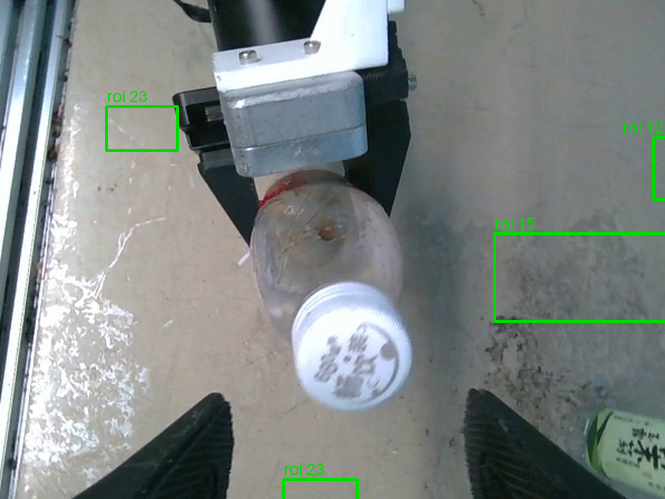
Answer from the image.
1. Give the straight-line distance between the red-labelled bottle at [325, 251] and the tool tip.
2.5 inches
